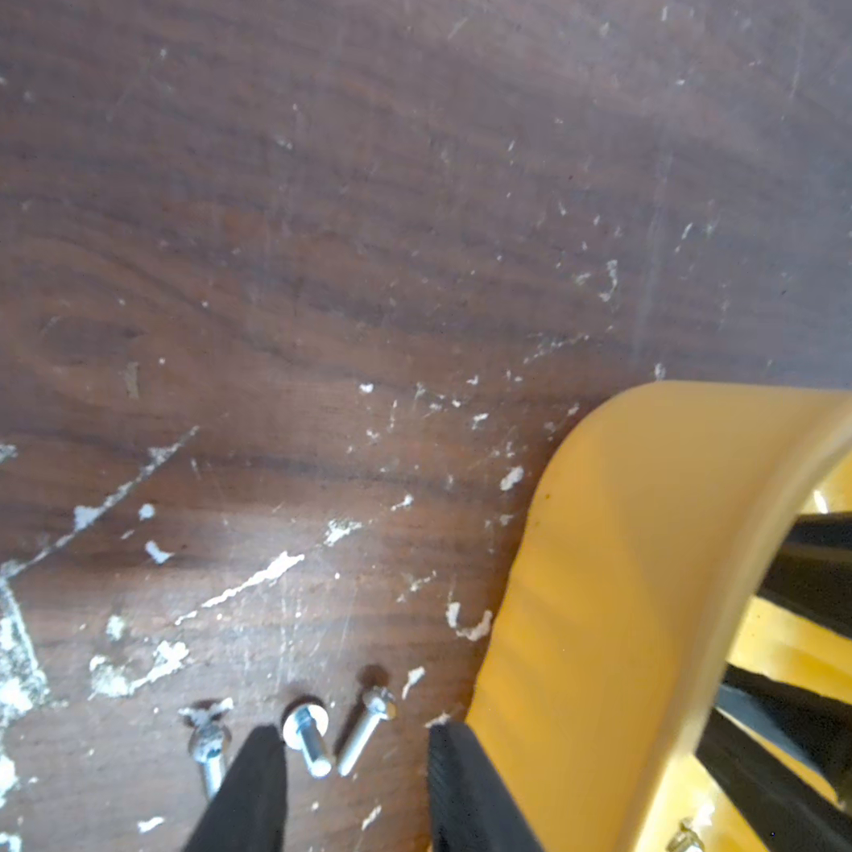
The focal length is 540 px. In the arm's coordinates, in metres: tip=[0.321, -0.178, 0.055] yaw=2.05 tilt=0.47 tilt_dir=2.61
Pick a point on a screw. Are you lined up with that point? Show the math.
Screw: pixel (304, 725)
Going straight down, the gripper lands at: (283, 627)
Error right in the image ≈ 0.004 m
Error up in the image ≈ -0.025 m
Image right, in the arm's axes = (cos(yaw), sin(yaw)) = (cos(2.05), sin(2.05)) = (-0.461, 0.887)
Image up, in the arm's axes = (-sin(yaw), cos(yaw)) = (-0.887, -0.461)
Move = error right * image right + error up * image up = 0.004 * (-0.461, 0.887) + (-0.025) * (-0.887, -0.461) = (0.020, 0.015) m
New position = tip + move = (0.321, -0.178) + (0.020, 0.015) = (0.341, -0.163) m
Distance to move = sqrt(0.020^2 + 0.015^2) = 0.025 m
Lined up (within 0.02 m)? 0.025 >= 0.02, so no
